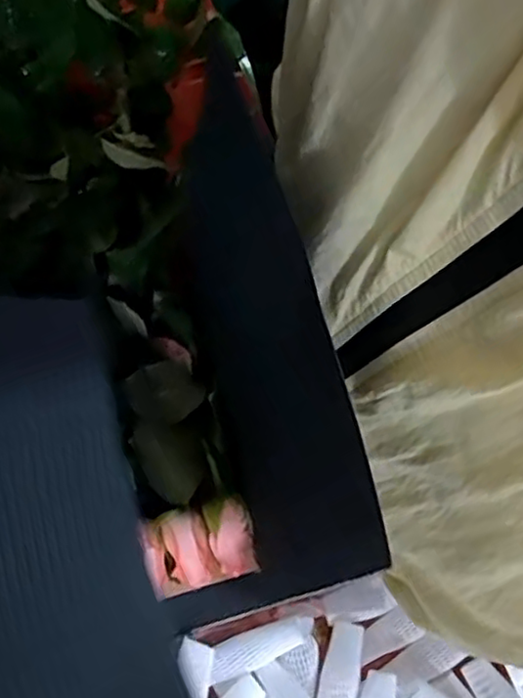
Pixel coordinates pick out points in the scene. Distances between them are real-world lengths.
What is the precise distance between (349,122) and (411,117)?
0.04 m

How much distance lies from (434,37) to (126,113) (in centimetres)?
38.1

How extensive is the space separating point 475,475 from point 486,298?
0.240ft

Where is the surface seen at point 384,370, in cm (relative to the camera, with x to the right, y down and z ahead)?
(5.2, 1.0, 27.8)

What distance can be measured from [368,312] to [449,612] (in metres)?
0.15

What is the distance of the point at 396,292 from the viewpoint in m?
0.26

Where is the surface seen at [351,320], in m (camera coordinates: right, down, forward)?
(0.040, -0.012, 0.295)

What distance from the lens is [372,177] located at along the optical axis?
24.7 cm

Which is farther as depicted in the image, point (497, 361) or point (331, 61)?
point (331, 61)

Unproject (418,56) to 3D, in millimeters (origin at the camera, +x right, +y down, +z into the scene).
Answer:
(48, -89, 208)

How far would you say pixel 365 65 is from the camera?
24.0 cm

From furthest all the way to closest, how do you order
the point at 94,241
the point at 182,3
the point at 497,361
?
the point at 182,3 > the point at 94,241 > the point at 497,361

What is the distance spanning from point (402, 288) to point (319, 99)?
0.09m

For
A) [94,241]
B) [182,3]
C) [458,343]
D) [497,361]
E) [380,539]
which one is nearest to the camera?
[380,539]

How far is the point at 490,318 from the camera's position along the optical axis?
0.22 meters

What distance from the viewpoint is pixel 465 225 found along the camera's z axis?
226 millimetres

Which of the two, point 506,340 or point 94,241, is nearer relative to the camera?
point 506,340

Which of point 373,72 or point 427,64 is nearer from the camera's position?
point 427,64

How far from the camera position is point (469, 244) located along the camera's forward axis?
0.23 meters

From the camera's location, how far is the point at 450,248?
0.776 feet

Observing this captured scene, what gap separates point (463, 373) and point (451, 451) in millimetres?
48

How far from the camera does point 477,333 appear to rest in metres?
0.23

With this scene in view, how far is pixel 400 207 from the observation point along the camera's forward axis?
24.9cm
